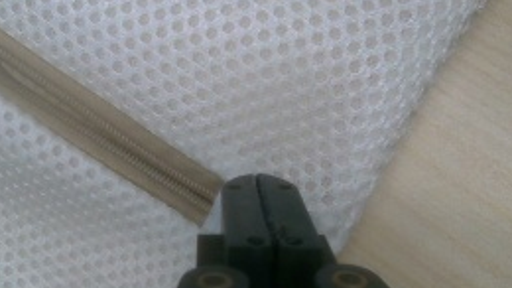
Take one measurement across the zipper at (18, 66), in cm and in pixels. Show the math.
True span ≈ 1.4 cm
Endpoints: (4, 88), (31, 49)
Apparent span = √((31 − 4)² + (88 − 49)²) = 47 px
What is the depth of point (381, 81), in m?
0.104
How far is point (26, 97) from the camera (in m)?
0.112
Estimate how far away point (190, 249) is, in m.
0.099
